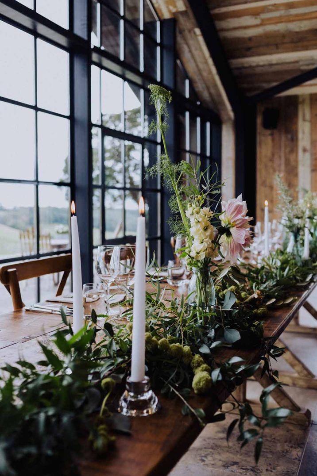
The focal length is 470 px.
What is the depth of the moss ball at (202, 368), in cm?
89.0
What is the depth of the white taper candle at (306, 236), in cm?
254.3
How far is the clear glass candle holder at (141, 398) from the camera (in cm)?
77.4
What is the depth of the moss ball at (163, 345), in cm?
92.4
